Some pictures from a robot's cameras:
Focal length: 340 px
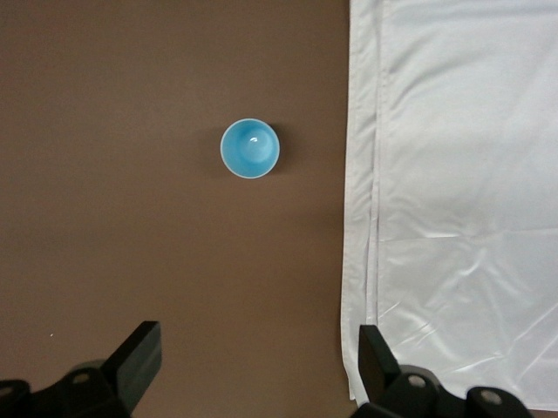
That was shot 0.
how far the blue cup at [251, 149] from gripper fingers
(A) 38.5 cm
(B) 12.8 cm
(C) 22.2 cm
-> (A) 38.5 cm
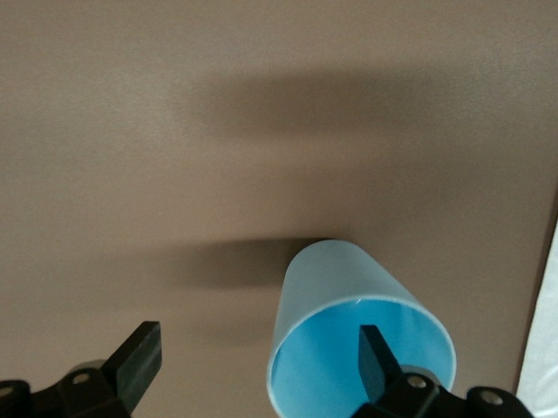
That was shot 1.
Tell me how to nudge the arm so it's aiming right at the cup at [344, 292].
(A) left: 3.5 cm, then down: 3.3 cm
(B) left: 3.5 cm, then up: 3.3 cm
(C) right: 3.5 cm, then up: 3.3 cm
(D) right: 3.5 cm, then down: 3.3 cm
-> (C) right: 3.5 cm, then up: 3.3 cm
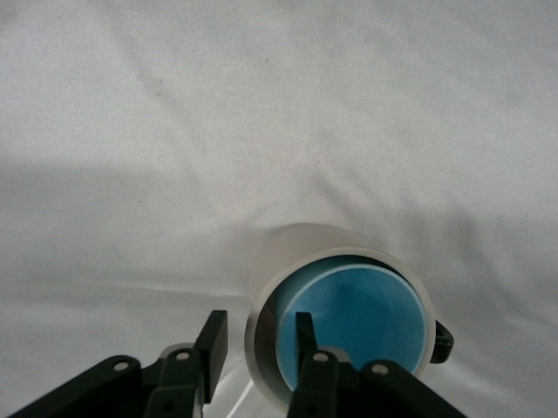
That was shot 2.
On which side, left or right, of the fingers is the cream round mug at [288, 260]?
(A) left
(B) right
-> (B) right
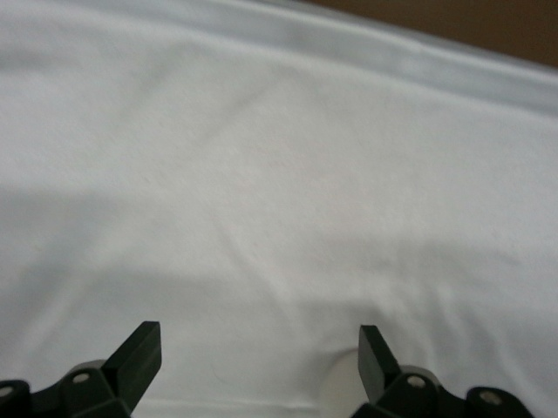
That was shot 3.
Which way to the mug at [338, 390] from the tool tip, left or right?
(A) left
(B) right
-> (B) right
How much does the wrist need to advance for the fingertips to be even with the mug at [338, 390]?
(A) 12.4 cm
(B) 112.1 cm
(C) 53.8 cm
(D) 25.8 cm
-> (A) 12.4 cm
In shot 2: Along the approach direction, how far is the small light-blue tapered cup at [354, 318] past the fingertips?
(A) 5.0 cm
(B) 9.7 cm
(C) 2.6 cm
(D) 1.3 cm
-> (A) 5.0 cm
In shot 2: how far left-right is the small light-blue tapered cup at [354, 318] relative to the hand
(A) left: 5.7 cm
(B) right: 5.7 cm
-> (B) right: 5.7 cm
